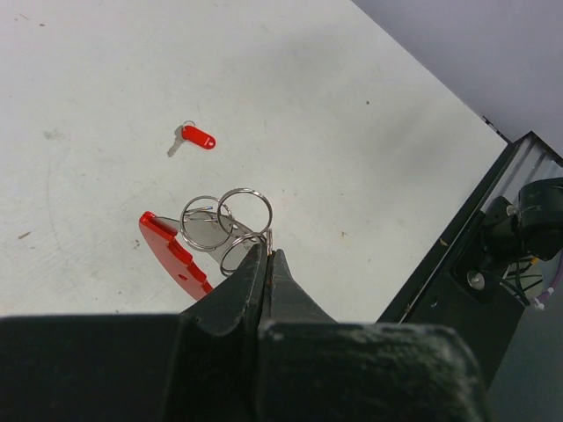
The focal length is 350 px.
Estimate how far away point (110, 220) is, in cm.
39.4
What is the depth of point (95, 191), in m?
0.40
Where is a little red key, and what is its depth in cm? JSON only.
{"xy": [192, 134], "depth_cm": 46.5}
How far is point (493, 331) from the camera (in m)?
0.48
